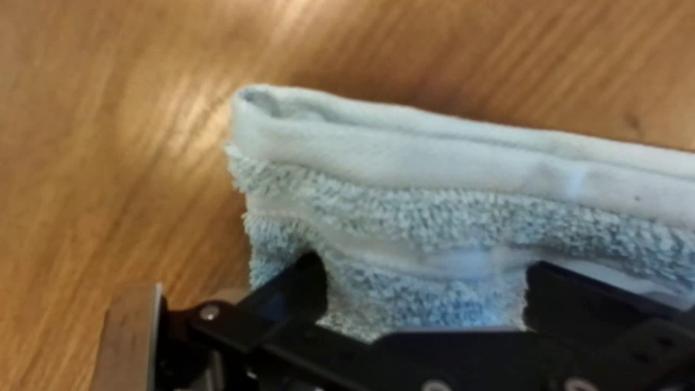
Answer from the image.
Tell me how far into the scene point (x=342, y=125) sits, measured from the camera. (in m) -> 0.123 m.
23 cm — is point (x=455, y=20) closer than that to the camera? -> Yes.
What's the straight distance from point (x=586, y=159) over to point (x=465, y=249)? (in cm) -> 4.4 cm.
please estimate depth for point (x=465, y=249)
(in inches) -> 5.0 in.
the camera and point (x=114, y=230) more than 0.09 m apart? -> Yes.
